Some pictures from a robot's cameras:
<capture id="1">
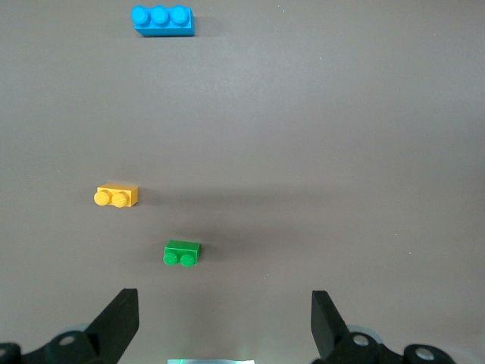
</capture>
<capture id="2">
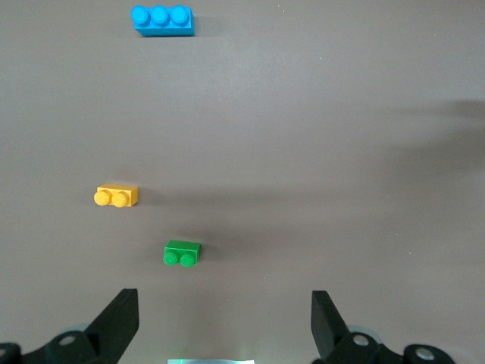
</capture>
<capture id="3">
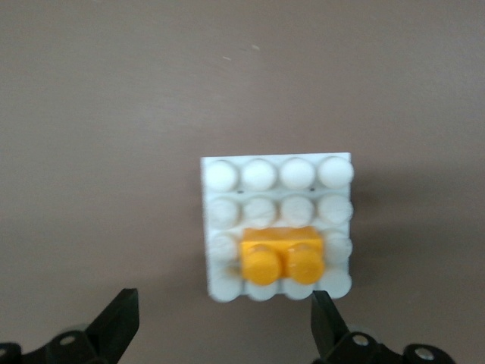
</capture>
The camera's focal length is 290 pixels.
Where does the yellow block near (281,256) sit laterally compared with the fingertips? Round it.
Right by 4 centimeters.

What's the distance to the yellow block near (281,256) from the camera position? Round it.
Around 22 centimeters.

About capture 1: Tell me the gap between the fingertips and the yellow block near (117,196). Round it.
Around 43 centimeters.

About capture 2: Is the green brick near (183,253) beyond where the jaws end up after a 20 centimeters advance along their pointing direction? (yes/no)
Yes.

